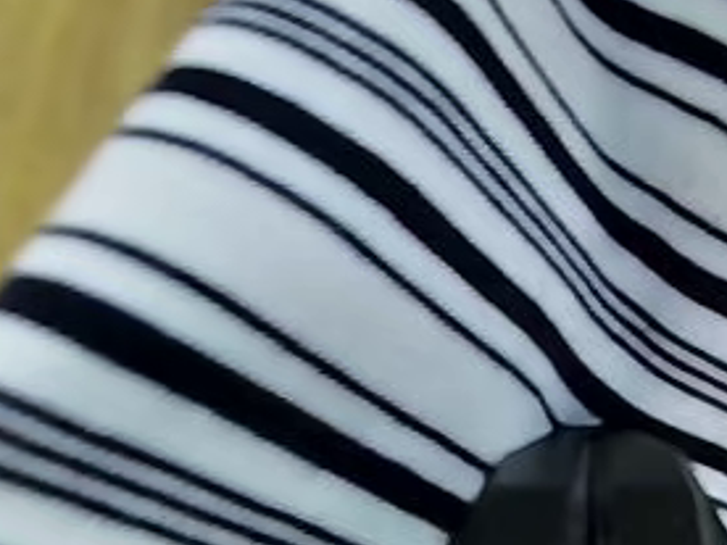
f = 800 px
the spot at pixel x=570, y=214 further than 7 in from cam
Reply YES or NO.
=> NO
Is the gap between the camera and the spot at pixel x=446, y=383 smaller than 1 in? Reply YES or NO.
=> NO
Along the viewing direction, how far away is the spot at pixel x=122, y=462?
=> 2.8 in
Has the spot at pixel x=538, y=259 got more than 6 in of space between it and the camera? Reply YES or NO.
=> NO
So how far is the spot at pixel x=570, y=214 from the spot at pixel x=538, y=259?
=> 0.3 in
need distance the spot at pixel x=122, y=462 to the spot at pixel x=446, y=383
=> 1.2 in
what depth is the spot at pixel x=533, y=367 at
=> 3.4 in
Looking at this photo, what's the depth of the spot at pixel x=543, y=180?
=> 3.5 in
